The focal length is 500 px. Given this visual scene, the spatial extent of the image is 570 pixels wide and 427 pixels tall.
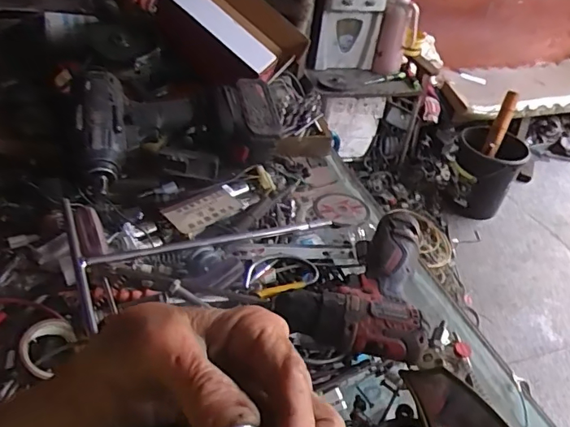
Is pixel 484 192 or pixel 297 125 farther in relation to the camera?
pixel 484 192

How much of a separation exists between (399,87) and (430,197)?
52.7 cm

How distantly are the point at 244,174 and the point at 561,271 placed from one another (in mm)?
2010

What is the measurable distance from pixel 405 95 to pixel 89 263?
6.506 feet

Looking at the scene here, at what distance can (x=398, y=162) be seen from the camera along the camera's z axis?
7.801 feet

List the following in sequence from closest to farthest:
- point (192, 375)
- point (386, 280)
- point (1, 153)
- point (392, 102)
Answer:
point (192, 375), point (386, 280), point (1, 153), point (392, 102)

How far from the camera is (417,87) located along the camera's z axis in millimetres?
2253

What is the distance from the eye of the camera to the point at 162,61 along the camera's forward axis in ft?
2.723

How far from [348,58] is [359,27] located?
0.139m

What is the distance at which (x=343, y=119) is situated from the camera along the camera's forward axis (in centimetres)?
219.6

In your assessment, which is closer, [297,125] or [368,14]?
[297,125]

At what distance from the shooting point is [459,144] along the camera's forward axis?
2.595 m

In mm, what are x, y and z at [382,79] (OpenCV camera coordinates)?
(425, -583, 2192)

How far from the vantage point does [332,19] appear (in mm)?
2190

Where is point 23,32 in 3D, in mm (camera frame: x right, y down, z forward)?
(-551, -382, 1057)

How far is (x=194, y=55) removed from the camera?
85.8 centimetres

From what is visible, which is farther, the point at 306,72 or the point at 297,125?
the point at 306,72

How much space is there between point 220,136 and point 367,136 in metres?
1.712

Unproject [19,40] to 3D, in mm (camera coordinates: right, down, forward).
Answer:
(-557, -364, 1053)

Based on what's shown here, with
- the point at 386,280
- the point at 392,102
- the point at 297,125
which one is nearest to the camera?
the point at 386,280

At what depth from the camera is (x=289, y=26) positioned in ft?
2.898

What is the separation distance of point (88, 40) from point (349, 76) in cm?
142.8

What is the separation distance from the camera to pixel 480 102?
2.626m
